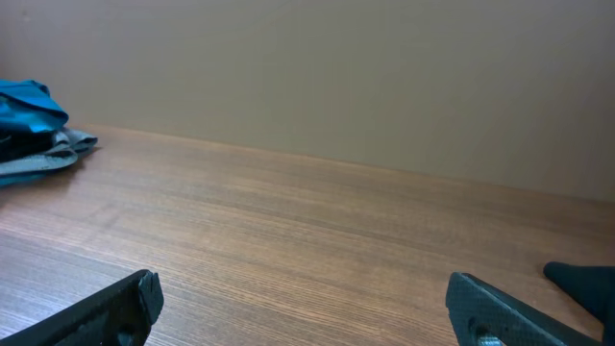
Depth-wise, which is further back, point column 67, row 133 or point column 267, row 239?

Point column 67, row 133.

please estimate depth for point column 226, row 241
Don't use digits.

Three hundred ninety-three millimetres.

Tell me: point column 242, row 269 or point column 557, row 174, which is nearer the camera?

Point column 242, row 269.

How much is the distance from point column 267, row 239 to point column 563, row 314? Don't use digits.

Three hundred twenty-six millimetres.

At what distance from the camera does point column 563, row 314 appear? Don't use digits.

Three hundred twelve millimetres.

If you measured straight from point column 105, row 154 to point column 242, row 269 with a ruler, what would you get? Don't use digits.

Four hundred thirty-eight millimetres.

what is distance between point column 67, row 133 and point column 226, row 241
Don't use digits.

Four hundred forty-four millimetres.

